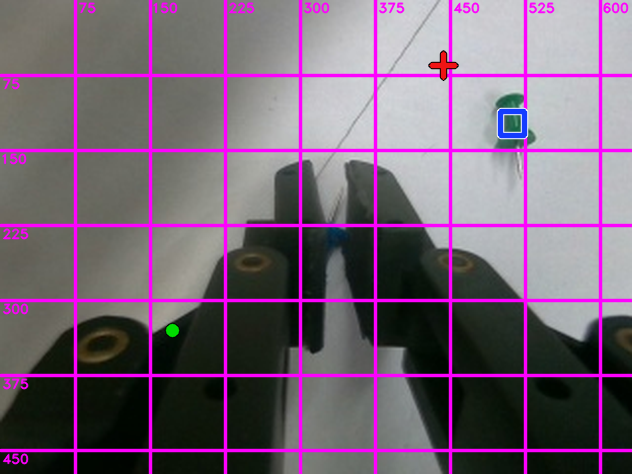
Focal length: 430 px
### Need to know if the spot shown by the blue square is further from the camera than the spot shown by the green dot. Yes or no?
Yes.

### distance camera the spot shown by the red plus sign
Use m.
Approximately 0.119 meters.

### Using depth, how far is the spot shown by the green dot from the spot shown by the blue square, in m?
Approximately 0.097 meters.

